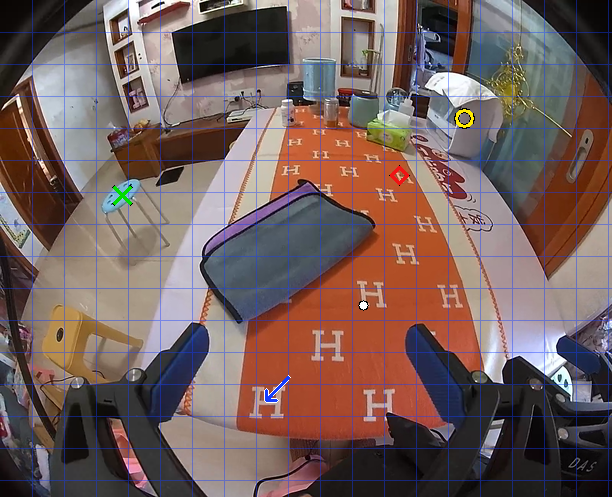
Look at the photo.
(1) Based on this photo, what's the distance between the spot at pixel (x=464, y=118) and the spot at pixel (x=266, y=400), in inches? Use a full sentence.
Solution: The estimated distance from the spot at pixel (x=266, y=400) to the spot at pixel (x=464, y=118) is 35.5 inches.
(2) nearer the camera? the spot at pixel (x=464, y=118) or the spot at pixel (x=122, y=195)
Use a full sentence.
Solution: Comparing the spot at pixel (x=464, y=118) and the spot at pixel (x=122, y=195), the smaller distance from the camera belongs to the spot at pixel (x=464, y=118).
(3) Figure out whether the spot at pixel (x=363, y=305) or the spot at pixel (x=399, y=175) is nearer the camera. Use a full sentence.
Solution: Of the spot at pixel (x=363, y=305) and the spot at pixel (x=399, y=175), the one nearer the lens is the spot at pixel (x=363, y=305).
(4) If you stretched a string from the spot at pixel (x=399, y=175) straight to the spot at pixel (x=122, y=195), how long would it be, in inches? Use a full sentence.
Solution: The distance of the spot at pixel (x=399, y=175) from the spot at pixel (x=122, y=195) is about 57.7 inches.
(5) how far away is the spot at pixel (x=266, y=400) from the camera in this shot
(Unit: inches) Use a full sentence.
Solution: Along the camera's viewing axis, the spot at pixel (x=266, y=400) is 10.6 inches out.
